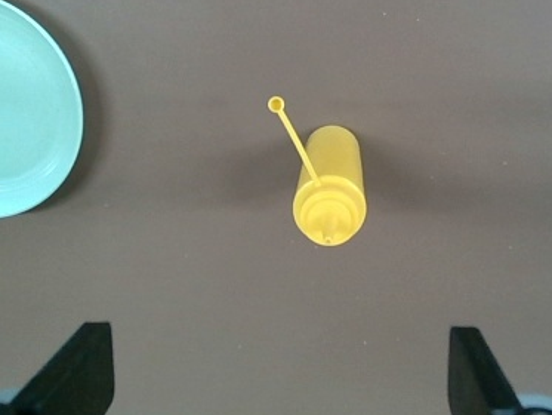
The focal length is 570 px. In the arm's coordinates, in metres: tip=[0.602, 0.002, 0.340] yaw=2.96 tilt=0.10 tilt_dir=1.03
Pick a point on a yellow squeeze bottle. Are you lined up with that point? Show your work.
Yellow squeeze bottle: pixel (330, 194)
Spot straight below the gripper: (321, 115)
Gap right in the image: about 0.010 m
Gap up in the image: about -0.023 m
Image right, in the arm's axes = (cos(yaw), sin(yaw)) = (cos(2.96), sin(2.96)) = (-0.984, 0.181)
Image up, in the arm's axes = (-sin(yaw), cos(yaw)) = (-0.181, -0.984)
Move = gap right * image right + gap up * image up = 0.010 * (-0.984, 0.181) + (-0.023) * (-0.181, -0.984) = (-0.006, 0.024) m
Target = tip + move = (0.602, 0.002) + (-0.006, 0.024) = (0.596, 0.026) m
Length of the move = sqrt((-0.006)^2 + 0.024^2) = 0.025 m
Lined up (within 0.02 m)? 0.025 >= 0.02, so no
